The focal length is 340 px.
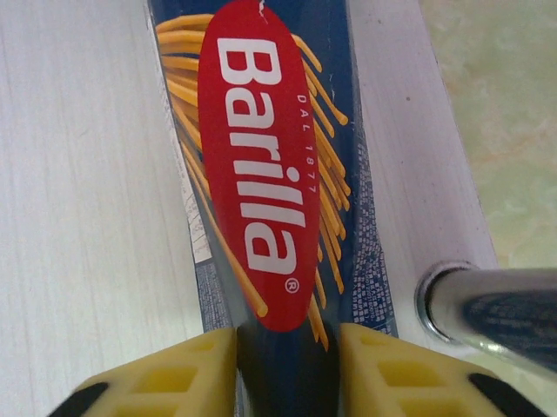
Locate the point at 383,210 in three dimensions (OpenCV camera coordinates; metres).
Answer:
(0.040, 0.001, 0.133)

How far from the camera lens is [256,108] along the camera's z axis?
88mm

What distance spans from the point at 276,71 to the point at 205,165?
0.103ft

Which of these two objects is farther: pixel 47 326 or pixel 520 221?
pixel 520 221

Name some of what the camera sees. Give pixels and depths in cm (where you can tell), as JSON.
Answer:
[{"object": "dark-blue Barilla box", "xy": [261, 174], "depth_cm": 8.4}, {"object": "metal leg", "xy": [487, 304]}]

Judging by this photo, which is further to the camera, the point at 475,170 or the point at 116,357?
the point at 475,170

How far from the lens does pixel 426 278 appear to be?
0.129 m

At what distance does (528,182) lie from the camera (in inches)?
7.93

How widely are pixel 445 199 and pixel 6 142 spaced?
0.175 m

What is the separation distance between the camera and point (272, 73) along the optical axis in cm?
9.0

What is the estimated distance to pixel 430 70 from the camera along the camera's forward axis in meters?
0.140

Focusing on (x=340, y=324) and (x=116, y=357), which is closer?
(x=340, y=324)

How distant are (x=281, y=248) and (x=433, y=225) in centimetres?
7.9

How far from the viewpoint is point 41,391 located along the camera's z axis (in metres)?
0.121

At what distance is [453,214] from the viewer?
0.132 m

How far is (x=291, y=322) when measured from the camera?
0.079m

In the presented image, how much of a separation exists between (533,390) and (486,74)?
7.36 inches

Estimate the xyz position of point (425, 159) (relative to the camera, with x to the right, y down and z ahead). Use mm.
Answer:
(58, -20, 135)
